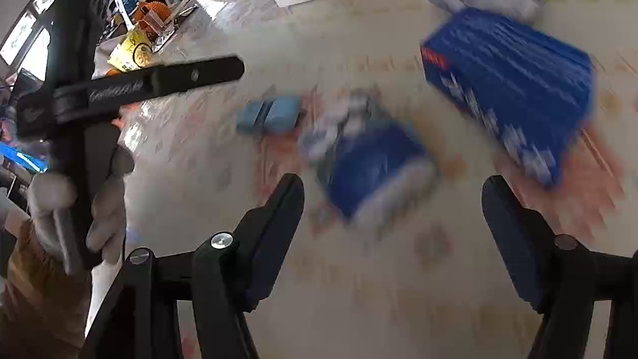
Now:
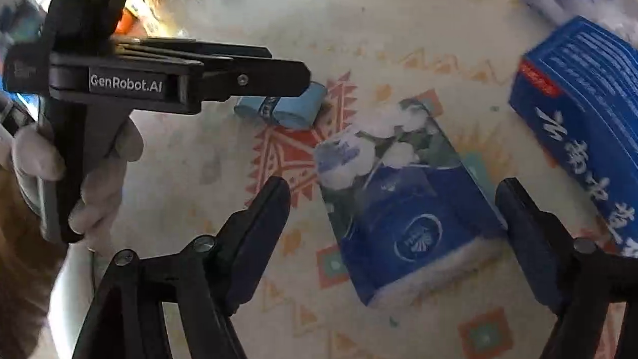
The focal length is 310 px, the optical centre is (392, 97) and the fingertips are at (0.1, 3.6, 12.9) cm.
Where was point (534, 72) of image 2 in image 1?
[430, 54]
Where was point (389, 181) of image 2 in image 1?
[347, 146]
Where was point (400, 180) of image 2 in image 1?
[354, 143]
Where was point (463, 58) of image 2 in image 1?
[397, 57]
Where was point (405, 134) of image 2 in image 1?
[354, 113]
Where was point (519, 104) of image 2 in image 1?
[432, 79]
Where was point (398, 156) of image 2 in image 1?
[351, 128]
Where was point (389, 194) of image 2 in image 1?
[348, 154]
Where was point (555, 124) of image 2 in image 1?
[454, 87]
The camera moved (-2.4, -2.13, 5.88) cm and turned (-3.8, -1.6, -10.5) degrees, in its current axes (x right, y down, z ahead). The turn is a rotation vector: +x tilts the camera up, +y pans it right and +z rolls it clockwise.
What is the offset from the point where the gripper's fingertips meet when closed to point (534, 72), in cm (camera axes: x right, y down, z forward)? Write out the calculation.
In image 1: (430, 54)
Lens distortion: too large to triangulate
Depth by eye ~ 11.4 cm
Right of the camera ~ 5.7 cm
Down from the camera ~ -1.0 cm
From the fingertips = (right, down, depth) - fingertips = (5.7, -1.0, 11.4) - (0.1, 3.6, 12.9) = (5.6, -4.6, -1.5) cm
Between the fingers? no
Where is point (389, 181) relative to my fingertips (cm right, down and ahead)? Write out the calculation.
In image 1: (347, 146)
Lens distortion: small
Without the rotation = (347, 146) rotated by (3.8, 1.6, 10.5) degrees = (350, 117)
Disparity in y = 117 - 181 = -64 px
Pixels from centre = 117 - 97 = 20 px
Depth = (focal length * move down - pixels from centre * move ahead) / disparity = (310 * (-2.13) - 20 * 5.88) / (-64) = (-660.3 - 117.6) / (-64) = -777.9 / (-64) = 12.2 cm
Right of the camera = (x - centre x) * depth / focal length = (389 - 392) * 12.2 / 310 = -0.1 cm
Down from the camera = (y - centre y) * depth / focal length = (181 - 97) * 12.2 / 310 = 3.3 cm
From the fingertips = (right, down, depth) - fingertips = (-0.1, 3.3, 12.2) - (0.1, 3.6, 12.9) = (-0.2, -0.3, -0.7) cm
Between the fingers? yes
